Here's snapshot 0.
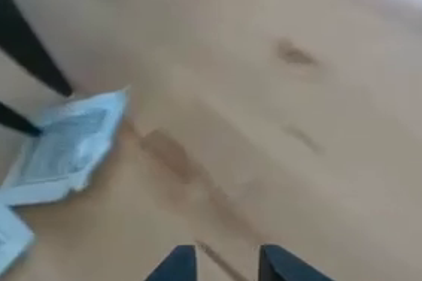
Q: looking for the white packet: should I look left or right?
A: left
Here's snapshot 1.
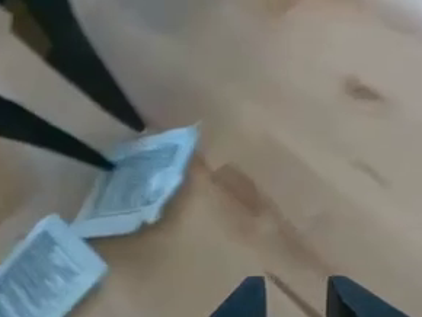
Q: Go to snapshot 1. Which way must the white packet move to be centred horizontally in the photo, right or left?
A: right
